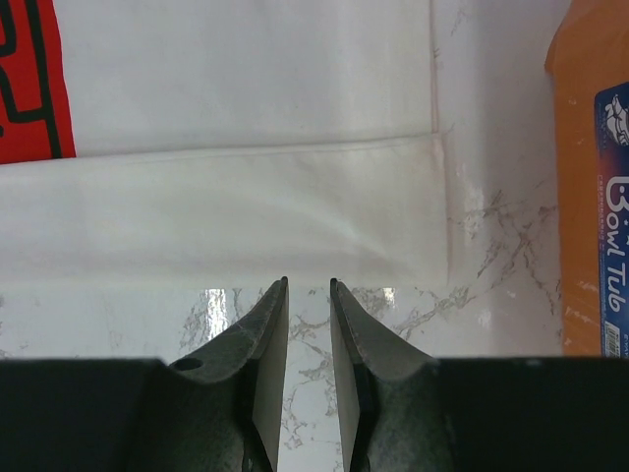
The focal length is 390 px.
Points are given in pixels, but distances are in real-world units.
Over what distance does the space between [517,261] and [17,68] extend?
0.329 m

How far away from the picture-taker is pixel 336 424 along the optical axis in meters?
0.257

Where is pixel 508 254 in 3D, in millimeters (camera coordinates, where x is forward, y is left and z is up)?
(233, -120, -11)

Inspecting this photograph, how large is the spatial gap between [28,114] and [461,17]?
0.879 feet

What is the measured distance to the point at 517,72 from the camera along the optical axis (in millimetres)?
218

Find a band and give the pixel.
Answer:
[246,221]

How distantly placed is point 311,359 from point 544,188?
0.585 feet

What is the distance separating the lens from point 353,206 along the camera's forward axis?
0.770ft

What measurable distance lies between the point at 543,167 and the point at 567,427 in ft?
0.763

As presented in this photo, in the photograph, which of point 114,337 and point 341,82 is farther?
point 114,337

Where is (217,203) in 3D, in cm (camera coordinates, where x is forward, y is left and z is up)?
(23.9, 5.9, 2.1)

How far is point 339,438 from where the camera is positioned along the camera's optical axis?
10.19 inches

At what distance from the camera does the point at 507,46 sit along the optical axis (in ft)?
0.708

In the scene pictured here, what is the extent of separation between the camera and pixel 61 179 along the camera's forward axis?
0.243 m

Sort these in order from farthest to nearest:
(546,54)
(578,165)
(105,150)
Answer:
1. (105,150)
2. (546,54)
3. (578,165)

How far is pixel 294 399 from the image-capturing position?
25.6 cm

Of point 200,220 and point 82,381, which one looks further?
point 200,220

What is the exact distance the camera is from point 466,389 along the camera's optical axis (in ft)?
0.112
